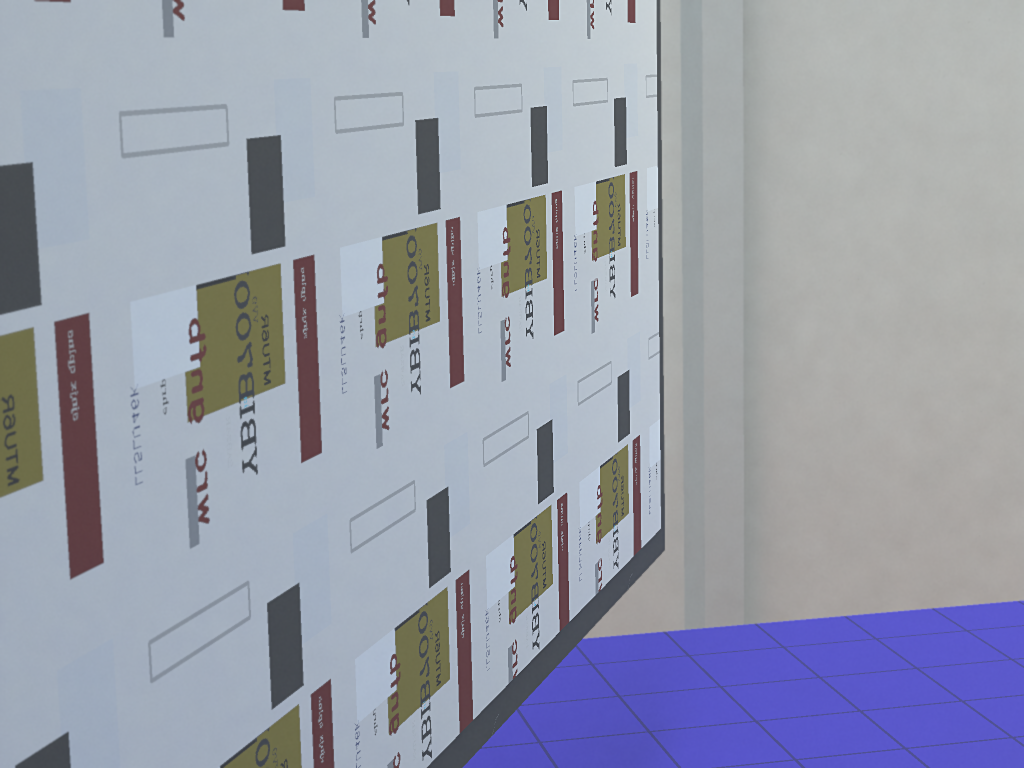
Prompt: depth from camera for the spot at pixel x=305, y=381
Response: I'd estimate 16.7 inches.

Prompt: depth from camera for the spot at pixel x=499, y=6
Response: I'd estimate 21.4 inches.

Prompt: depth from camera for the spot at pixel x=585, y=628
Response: I'd estimate 25.7 inches.

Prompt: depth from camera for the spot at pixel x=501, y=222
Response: I'd estimate 21.7 inches.

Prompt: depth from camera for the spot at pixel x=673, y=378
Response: I'd estimate 118.0 inches.

